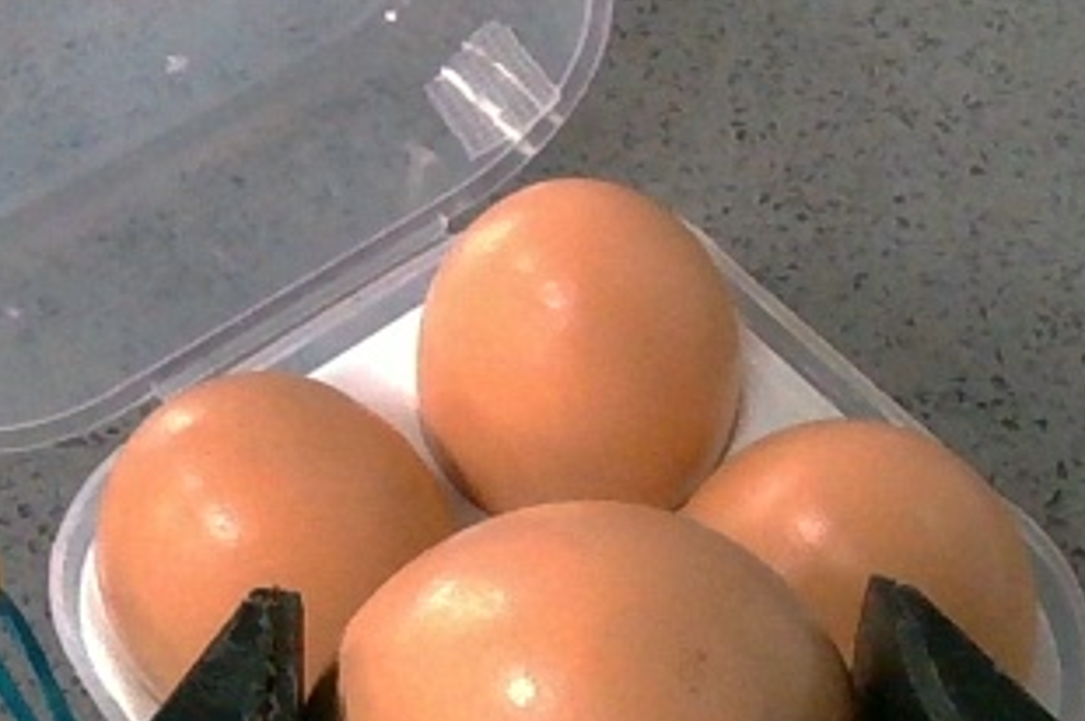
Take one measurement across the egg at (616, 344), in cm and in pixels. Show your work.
Actual span ~ 4.0 cm
Endpoints: (421, 344), (740, 344)
Span in pixels = 740 - 421 = 319 px
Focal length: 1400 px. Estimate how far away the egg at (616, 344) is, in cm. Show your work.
Distance from the camera = focal length * actual span / span in pixels = 1400 * 4.0 / 319 = 17.6 cm
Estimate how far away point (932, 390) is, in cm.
22.3
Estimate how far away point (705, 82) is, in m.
0.269
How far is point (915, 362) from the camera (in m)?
0.227
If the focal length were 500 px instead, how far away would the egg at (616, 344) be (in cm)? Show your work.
Distance from the camera = focal length * actual span / span in pixels = 500 * 4.0 / 319 = 6.3 cm
